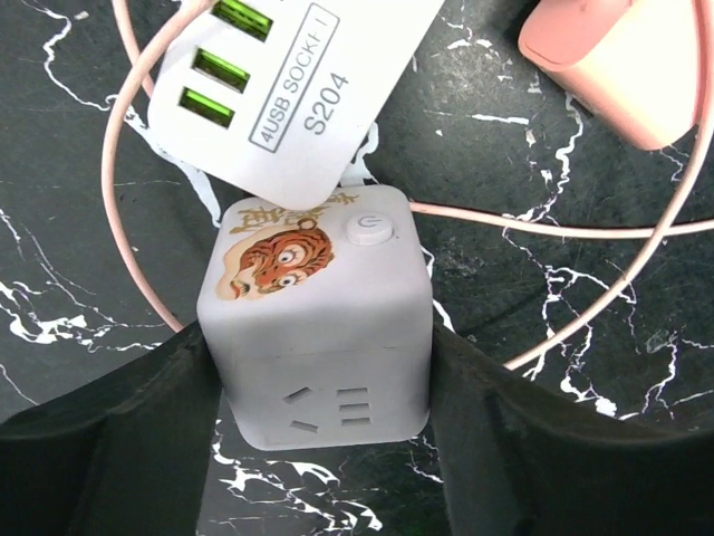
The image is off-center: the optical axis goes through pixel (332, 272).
(1) Using a camera-centered coordinate system with x right, y down, z forward, where is the pink charger, in millimetres?
Solution: (61, -48, 102)
(2) in camera coordinates (x right, y down, z forward), what is the position of the white cube adapter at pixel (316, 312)? use millimetres.
Solution: (-4, 9, 109)
(3) What are the camera-frame x, y, z coordinates of the white power strip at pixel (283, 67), in millimetres? The axes are x right, y down, z forward.
Solution: (-11, -46, 107)
